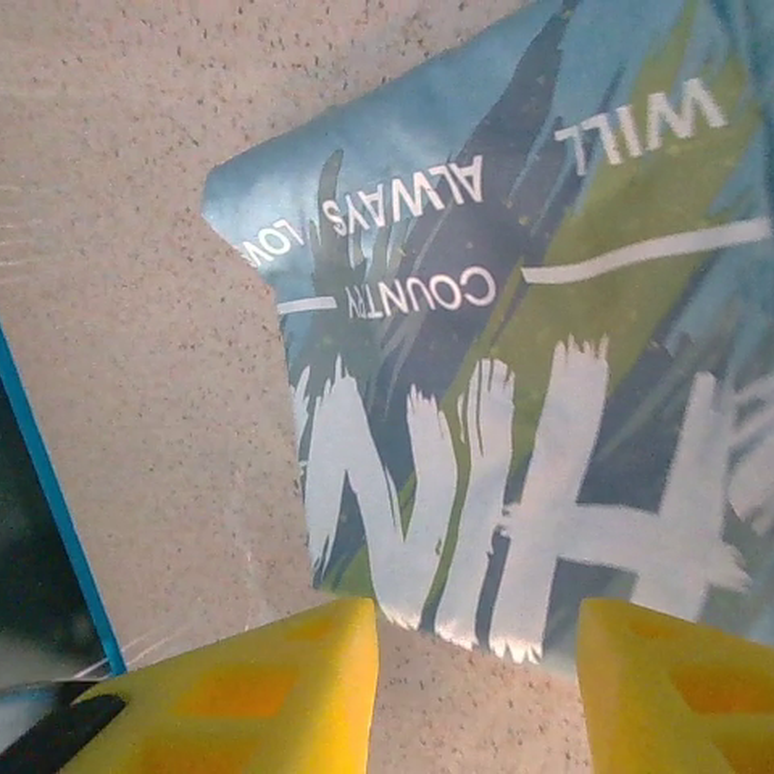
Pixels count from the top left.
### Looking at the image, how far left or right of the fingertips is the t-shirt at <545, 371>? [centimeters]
2.2 cm to the right

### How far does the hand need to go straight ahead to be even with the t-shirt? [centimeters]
10.8 cm

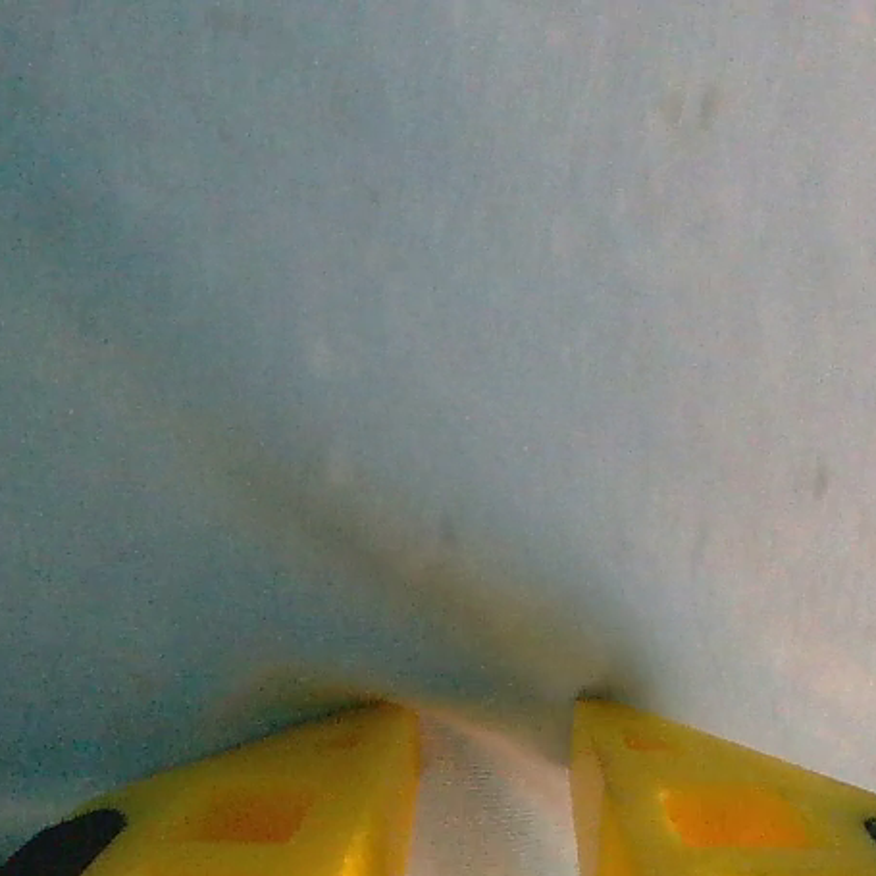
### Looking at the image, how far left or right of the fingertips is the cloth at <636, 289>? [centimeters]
1.6 cm to the right

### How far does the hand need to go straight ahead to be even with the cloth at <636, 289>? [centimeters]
1.9 cm

